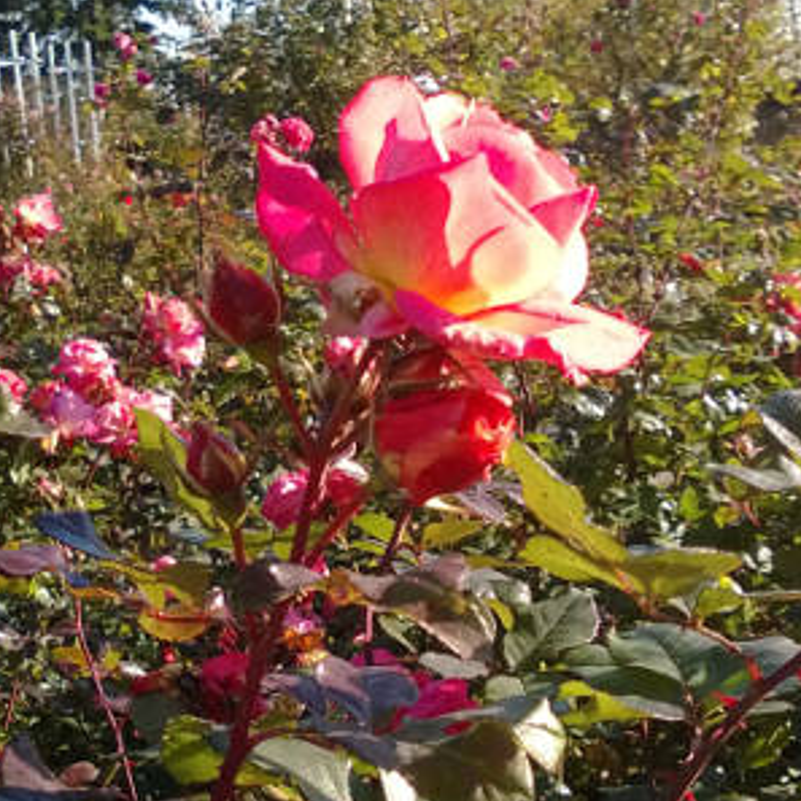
How far from the camera would you say the spent rose bloom near (446, 233) is? A rough figure will do. Don't use digits. three hundred ninety-seven millimetres
How far off is the rose bud near (440, 424) from whoever took this picture? A rough figure will do. Don't use digits. four hundred seven millimetres
How far does the camera sit from the surface at (454, 279)? A rough figure will do. Don't use digits. four hundred one millimetres
How far away does the surface at (349, 233) sit from the point where this was shot? A rough figure will do. Don't use digits. four hundred twenty-one millimetres
